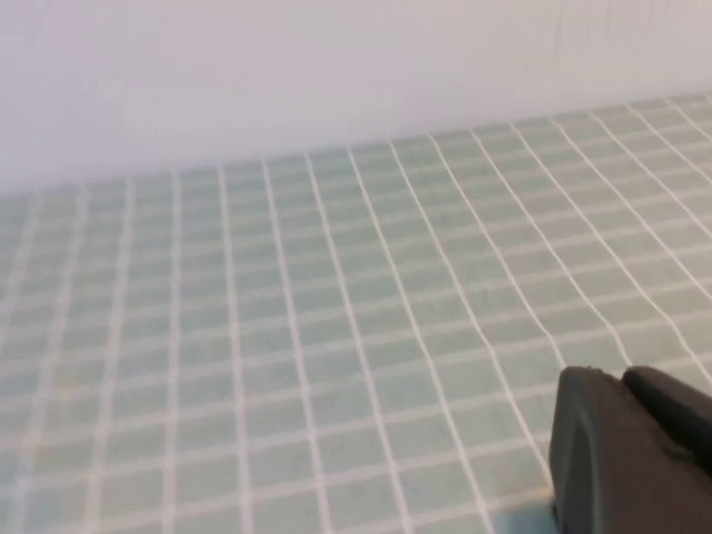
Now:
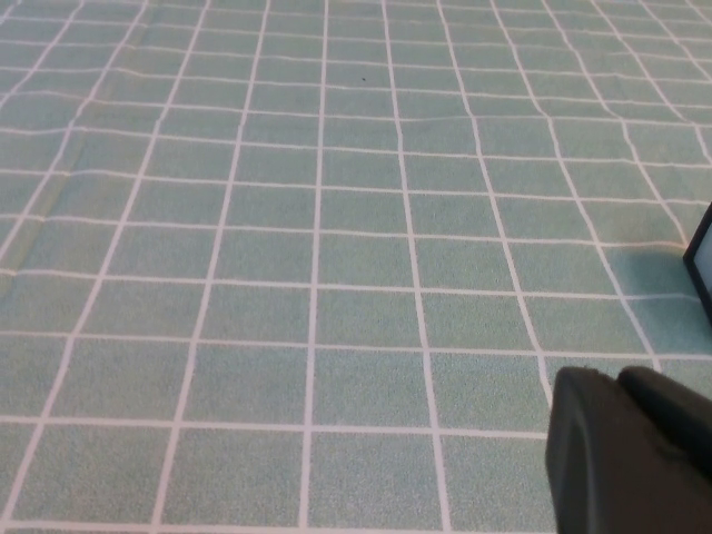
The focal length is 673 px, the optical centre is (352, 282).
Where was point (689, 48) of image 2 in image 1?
[540, 223]
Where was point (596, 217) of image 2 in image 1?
[481, 470]
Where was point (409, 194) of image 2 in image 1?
[325, 481]
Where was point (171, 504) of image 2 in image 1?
out of view
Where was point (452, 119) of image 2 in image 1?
[350, 372]
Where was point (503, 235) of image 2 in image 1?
[408, 513]
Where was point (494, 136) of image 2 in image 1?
[387, 385]
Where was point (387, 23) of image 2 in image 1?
[279, 256]
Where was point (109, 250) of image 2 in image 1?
out of view
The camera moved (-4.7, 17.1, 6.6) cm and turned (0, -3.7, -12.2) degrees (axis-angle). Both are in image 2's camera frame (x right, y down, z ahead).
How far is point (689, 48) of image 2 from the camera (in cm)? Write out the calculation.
In image 1: (540, 223)
Lens distortion: small
With the camera's turn undone = (540, 223) rotated by (0, 3.7, 12.2) degrees = (596, 268)
Disparity in y = 268 − 48 = 220 px
Pixels from centre = 268 − 282 = -14 px
Depth = (focal length × move down − pixels from centre × move ahead) ÷ disparity = (673 × 17.1 − (-14) × 6.6) ÷ 220 = (11508.3 − (-92.4)) ÷ 220 = 11600.7 ÷ 220 = 52.7 cm
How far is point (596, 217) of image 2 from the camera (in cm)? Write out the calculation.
In image 1: (481, 470)
Lens distortion: small
With the camera's turn undone = (481, 470) rotated by (0, 3.7, 12.2) degrees = (483, 500)
Disparity in y = 500 − 217 = 283 px
Pixels from centre = 500 − 282 = 218 px
Depth = (focal length × move down − pixels from centre × move ahead) ÷ disparity = (673 × 17.1 − 218 × 6.6) ÷ 283 = (11508.3 − 1438.8) ÷ 283 = 10069.5 ÷ 283 = 35.6 cm
